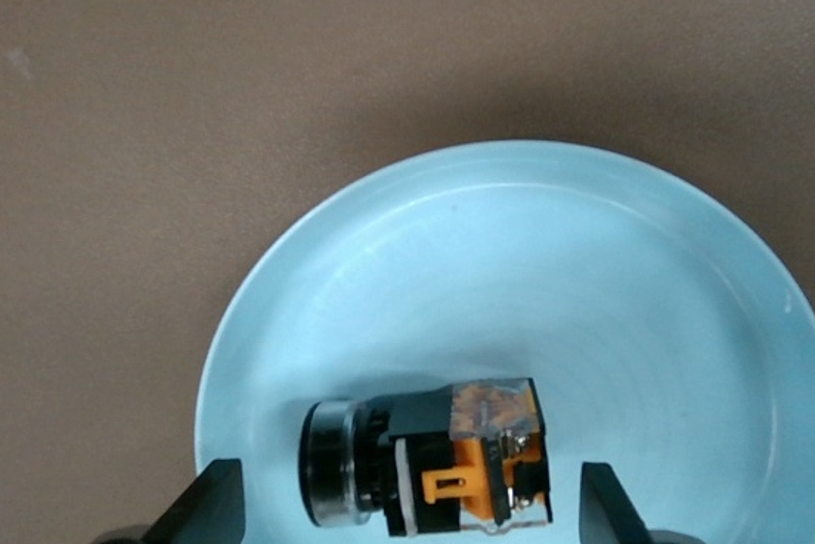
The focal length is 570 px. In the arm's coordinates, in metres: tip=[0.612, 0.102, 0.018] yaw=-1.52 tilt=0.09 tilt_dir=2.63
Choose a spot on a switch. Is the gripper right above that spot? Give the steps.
Switch: at (443, 456)
Going straight down, the gripper lands at: (411, 493)
Offset right in the picture ≈ 0.010 m
Offset up in the picture ≈ 0.019 m
Picture right, in the arm's axes = (cos(yaw), sin(yaw)) = (cos(-1.52), sin(-1.52)) = (0.051, -0.999)
Picture up, in the arm's axes = (-sin(yaw), cos(yaw)) = (0.999, 0.051)
Move = offset right × picture right + offset up × picture up = 0.010 × (0.051, -0.999) + 0.019 × (0.999, 0.051) = (0.019, -0.009) m
New position = tip + move = (0.612, 0.102) + (0.019, -0.009) = (0.631, 0.093) m
Distance to move = √(0.019² + (-0.009)²) = 0.021 m
Lined up (within 0.02 m)? 0.021 ≥ 0.02, so no
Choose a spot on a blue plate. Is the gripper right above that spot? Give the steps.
Blue plate: at (563, 256)
Going straight down, the gripper lands at: (411, 493)
Offset right in the picture ≈ 0.044 m
Offset up in the picture ≈ 0.066 m
Picture right, in the arm's axes = (cos(yaw), sin(yaw)) = (cos(-1.52), sin(-1.52)) = (0.051, -0.999)
Picture up, in the arm's axes = (-sin(yaw), cos(yaw)) = (0.999, 0.051)
Move = offset right × picture right + offset up × picture up = 0.044 × (0.051, -0.999) + 0.066 × (0.999, 0.051) = (0.068, -0.041) m
New position = tip + move = (0.612, 0.102) + (0.068, -0.041) = (0.680, 0.061) m
Distance to move = √(0.068² + (-0.041)²) = 0.079 m
Lined up (within 0.02 m)? 0.079 ≥ 0.02, so no
